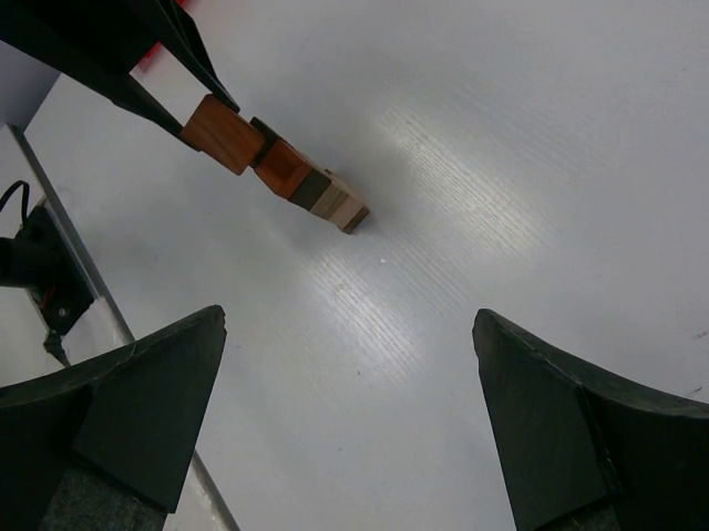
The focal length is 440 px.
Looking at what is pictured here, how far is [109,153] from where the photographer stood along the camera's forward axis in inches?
22.80

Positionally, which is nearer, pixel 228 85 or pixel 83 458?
pixel 83 458

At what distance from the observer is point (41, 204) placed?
61.3 cm

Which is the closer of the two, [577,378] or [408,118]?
[577,378]

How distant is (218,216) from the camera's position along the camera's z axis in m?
0.478

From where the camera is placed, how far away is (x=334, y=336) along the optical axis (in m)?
0.397

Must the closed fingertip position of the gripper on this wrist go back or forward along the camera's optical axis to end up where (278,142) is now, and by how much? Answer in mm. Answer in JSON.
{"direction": "forward", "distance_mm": 153}

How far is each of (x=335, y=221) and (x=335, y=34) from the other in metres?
0.211

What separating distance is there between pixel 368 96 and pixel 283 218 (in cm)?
14.5

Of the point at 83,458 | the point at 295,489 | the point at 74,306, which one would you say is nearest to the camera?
the point at 83,458

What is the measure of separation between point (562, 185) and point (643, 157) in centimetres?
5.6

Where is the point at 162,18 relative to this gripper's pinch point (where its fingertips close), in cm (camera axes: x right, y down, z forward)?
(-10.5, -15.3, 8.7)

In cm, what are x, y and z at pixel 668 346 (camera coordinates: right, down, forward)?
(20.4, 5.6, 28.8)

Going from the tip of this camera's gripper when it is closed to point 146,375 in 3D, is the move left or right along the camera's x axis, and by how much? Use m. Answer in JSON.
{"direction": "left", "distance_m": 0.043}

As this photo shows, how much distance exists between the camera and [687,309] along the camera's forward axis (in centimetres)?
28.6

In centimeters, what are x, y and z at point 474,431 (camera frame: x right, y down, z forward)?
(8.6, 13.0, 33.3)

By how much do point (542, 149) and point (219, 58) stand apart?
1.269 ft

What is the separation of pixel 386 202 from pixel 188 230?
242 mm

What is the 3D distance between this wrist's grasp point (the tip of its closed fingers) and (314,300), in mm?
265

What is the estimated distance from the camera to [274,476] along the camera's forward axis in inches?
15.90

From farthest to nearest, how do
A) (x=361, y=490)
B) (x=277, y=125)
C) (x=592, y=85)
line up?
(x=277, y=125)
(x=361, y=490)
(x=592, y=85)

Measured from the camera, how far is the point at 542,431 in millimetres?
92

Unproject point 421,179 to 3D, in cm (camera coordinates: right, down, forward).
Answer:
(5.1, -7.3, 38.1)

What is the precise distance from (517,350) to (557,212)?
0.256m

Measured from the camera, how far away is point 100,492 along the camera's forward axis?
0.081 m

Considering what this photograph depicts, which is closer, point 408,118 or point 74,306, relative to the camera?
point 408,118

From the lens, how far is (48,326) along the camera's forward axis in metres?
0.572
